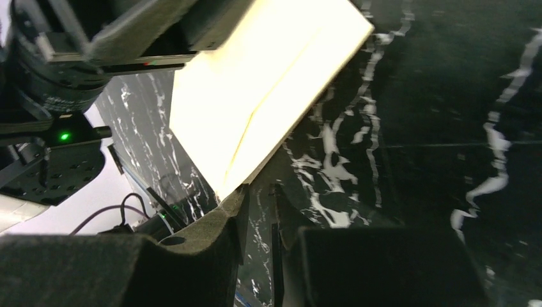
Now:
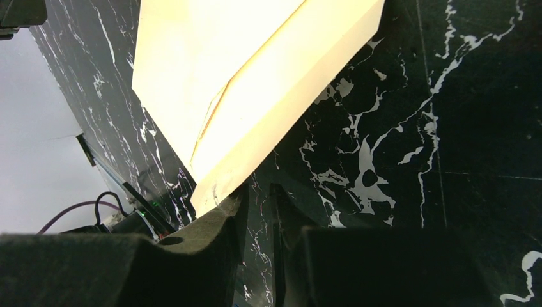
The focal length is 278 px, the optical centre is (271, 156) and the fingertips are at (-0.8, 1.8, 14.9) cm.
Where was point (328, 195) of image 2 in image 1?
[306, 178]
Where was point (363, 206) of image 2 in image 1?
[333, 186]
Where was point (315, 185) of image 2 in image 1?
[295, 170]
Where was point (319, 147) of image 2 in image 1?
[295, 135]
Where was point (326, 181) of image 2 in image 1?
[304, 165]
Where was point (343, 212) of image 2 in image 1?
[320, 193]
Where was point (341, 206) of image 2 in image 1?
[317, 188]
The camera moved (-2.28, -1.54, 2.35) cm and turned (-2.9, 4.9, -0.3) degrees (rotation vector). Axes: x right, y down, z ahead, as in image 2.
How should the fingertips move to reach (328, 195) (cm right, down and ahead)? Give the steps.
In image 1: (306, 178)
Lens distortion: small
With the camera's turn undone = (306, 178) rotated by (2.9, -4.9, 0.3) degrees = (282, 164)
Shift in x = 282 - 328 = -46 px
Pixels from centre = 282 - 271 = 11 px
Depth = (focal length × move right - pixels from centre × move ahead) / shift = (278 × (-2.28) - 11 × 2.35) / (-46) = (-633.84 - 25.85) / (-46) = -659.69 / (-46) = 14.3 cm
Right of the camera = (x - centre x) × depth / focal length = (328 - 271) × 14.3 / 278 = 2.9 cm
Down from the camera = (y - centre y) × depth / focal length = (195 - 156) × 14.3 / 278 = 2.0 cm
From the fingertips = (right, down, depth) - fingertips = (2.9, 2.0, 14.3) - (-0.8, 1.8, 14.9) = (3.7, 0.2, -0.6) cm
Between the fingers? maybe
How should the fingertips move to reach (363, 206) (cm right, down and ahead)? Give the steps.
In image 1: (333, 186)
Lens distortion: small
With the camera's turn undone = (333, 186) rotated by (2.9, -4.9, 0.3) degrees = (308, 172)
Shift in x = 308 - 363 = -55 px
Pixels from centre = 308 - 271 = 37 px
Depth = (focal length × move right - pixels from centre × move ahead) / shift = (278 × (-2.28) - 37 × 2.35) / (-55) = (-633.84 - 86.95) / (-55) = -720.79 / (-55) = 13.1 cm
Right of the camera = (x - centre x) × depth / focal length = (363 - 271) × 13.1 / 278 = 4.3 cm
Down from the camera = (y - centre y) × depth / focal length = (206 - 156) × 13.1 / 278 = 2.4 cm
From the fingertips = (right, down, depth) - fingertips = (4.3, 2.4, 13.1) - (-0.8, 1.8, 14.9) = (5.1, 0.6, -1.8) cm
Between the fingers? no
